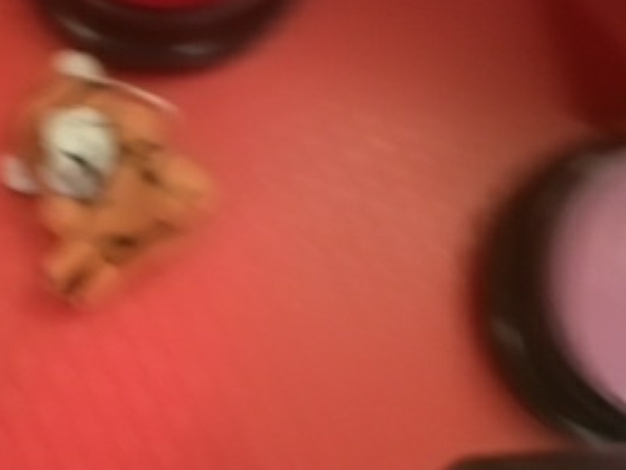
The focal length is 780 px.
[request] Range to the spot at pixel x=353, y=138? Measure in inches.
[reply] ~9.9 inches
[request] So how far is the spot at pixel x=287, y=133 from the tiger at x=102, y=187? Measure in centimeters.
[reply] ~6.1 centimeters
